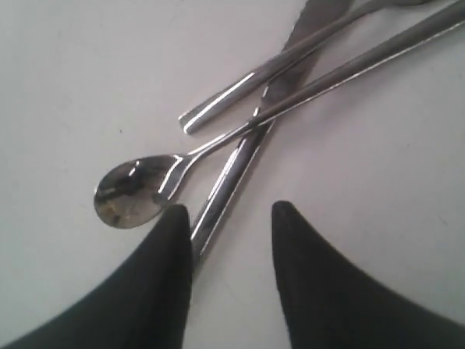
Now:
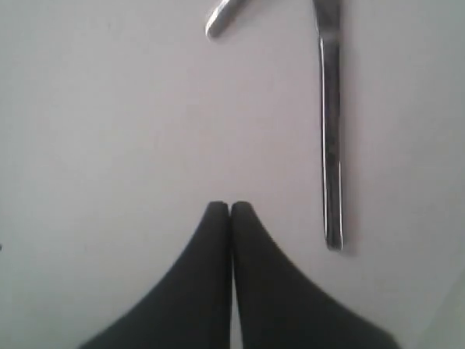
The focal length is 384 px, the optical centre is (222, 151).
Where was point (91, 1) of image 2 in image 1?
[97, 76]
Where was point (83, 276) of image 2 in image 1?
out of view
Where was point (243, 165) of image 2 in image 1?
hidden
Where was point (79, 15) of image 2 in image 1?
[85, 93]
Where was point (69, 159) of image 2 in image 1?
[78, 263]
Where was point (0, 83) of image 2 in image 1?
out of view
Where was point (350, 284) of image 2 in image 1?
out of view
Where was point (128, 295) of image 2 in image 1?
out of view
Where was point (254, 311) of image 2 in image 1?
on the gripper
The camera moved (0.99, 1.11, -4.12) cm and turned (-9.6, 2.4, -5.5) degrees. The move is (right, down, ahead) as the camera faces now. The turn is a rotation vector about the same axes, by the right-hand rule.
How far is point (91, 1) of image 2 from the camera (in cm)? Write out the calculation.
In image 1: (97, 76)
Lens distortion: small
Corrected for the turn = (97, 76) rotated by (9.6, -2.4, 5.5) degrees = (83, -9)
Disparity in y = -9 - 1 = -10 px
Pixels from centre = -9 - 151 = -160 px
Depth = (focal length * move down - pixels from centre * move ahead) / disparity = (384 * 1.11 - (-160) * (-4.12)) / (-10) = (426.24 - 659.2) / (-10) = -232.96 / (-10) = 23.3 cm
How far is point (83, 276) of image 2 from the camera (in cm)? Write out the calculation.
In image 1: out of view, so can't triangulate
Depth by eye ≈ 24.9 cm
